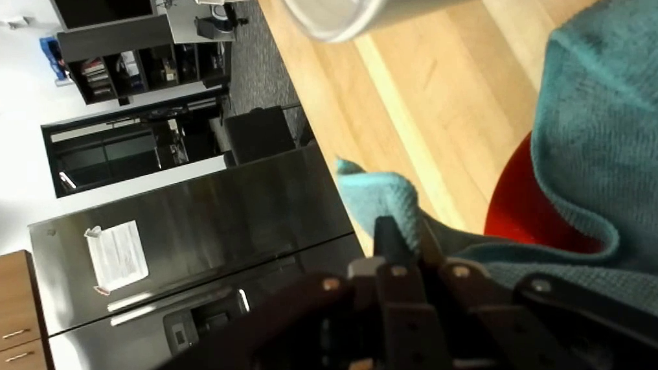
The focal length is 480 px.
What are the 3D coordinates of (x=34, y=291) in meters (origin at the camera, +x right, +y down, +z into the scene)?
(-1.337, 0.483, 2.116)

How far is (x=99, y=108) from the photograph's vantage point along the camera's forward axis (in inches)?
192.51

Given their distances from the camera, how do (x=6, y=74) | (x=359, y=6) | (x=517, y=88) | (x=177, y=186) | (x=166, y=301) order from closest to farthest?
(x=359, y=6) < (x=517, y=88) < (x=166, y=301) < (x=177, y=186) < (x=6, y=74)

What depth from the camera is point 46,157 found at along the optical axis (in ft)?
14.988

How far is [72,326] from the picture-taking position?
182.8cm

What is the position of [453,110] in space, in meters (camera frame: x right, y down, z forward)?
(0.075, -0.045, 0.291)

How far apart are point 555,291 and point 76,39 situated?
470.8 centimetres

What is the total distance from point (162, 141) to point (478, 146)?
18.005 ft

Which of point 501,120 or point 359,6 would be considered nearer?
point 359,6

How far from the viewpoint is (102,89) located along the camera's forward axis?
468.9 centimetres

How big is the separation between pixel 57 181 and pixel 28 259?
8.970 feet

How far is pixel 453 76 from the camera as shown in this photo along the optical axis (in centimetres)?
28.3

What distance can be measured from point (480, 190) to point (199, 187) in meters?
1.878

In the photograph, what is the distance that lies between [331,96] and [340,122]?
0.092 ft

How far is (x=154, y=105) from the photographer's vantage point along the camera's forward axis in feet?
16.528

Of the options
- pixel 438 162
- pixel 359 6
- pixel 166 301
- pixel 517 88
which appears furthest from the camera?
pixel 166 301

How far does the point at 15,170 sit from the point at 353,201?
523.6cm

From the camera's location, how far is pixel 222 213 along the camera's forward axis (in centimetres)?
202.1

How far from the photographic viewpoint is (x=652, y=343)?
0.324 ft

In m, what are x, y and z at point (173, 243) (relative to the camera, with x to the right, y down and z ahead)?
(-0.643, 0.245, 1.948)

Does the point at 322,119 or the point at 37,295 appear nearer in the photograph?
the point at 322,119

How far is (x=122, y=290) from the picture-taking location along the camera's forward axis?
73.50 inches
